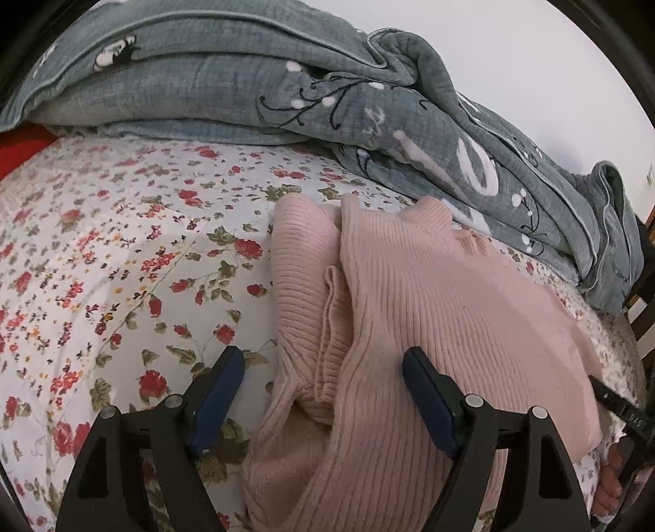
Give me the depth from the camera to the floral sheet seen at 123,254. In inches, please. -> 4.8
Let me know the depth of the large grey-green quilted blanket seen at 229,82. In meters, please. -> 0.202
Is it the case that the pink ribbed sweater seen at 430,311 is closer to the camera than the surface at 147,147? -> Yep.
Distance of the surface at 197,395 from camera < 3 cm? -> Nope.
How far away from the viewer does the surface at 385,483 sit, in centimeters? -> 6.9
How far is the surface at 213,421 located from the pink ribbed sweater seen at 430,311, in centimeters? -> 12.1
